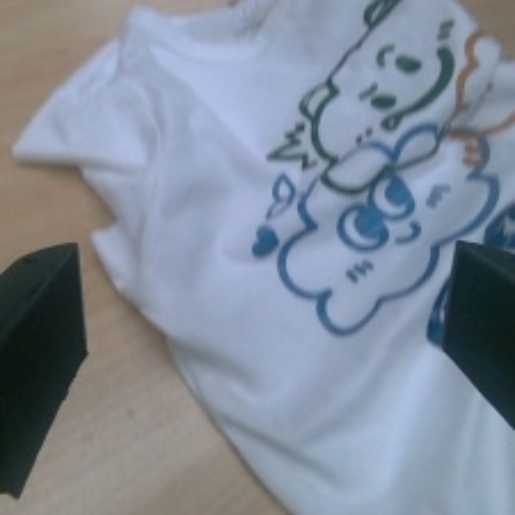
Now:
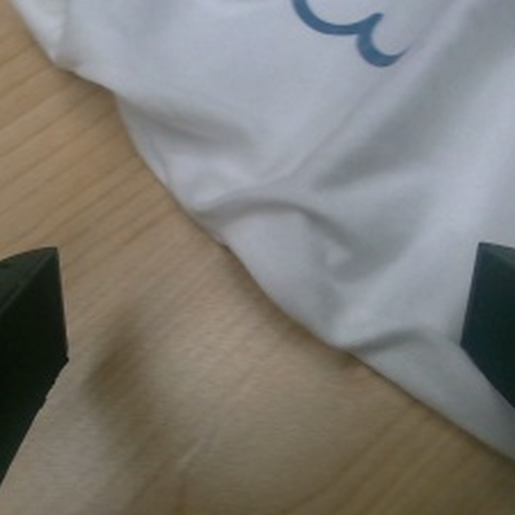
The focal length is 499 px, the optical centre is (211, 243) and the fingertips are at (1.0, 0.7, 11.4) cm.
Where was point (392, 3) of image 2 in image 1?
[339, 287]
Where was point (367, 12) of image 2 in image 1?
[322, 286]
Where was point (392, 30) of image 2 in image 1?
[338, 306]
